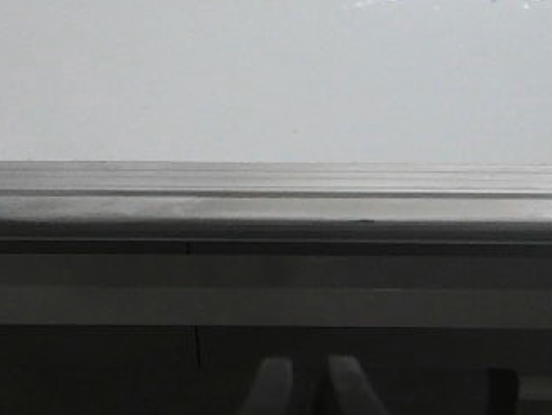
Input: Where along the depth axis is point column 364, row 358, counting from the camera? Give it in m. A rough figure will do. Answer in a sentence.
Output: The camera is 0.30 m from point column 364, row 358.
Input: What depth would a depth sensor at the camera report for point column 432, row 55? Give it in m. A rough figure will do. Tell me briefly.
Output: Around 0.25 m.
Input: need distance point column 461, row 44 to point column 195, row 251
Give it in m. A rough figure will do. Tell me briefly.
Output: Approximately 0.10 m.
Input: What distance is point column 434, row 132 from the camera at? Give it in m. A rough figure will do. Answer in a sentence.
Output: It's roughly 0.24 m from the lens.
Input: Depth of point column 215, row 31 from the viewer? Give it in m. A rough figure will do. Tell me briefly.
Output: 0.25 m or so.
Input: What's the distance from my viewpoint to point column 461, row 44? Give it in m. A rough figure will do. Answer in a sentence.
Output: Its depth is about 0.25 m.
Input: Where along the depth axis is point column 195, row 251, counting from the camera? Give it in m. A rough figure will do. Answer in a sentence.
Output: I'd estimate 0.25 m.
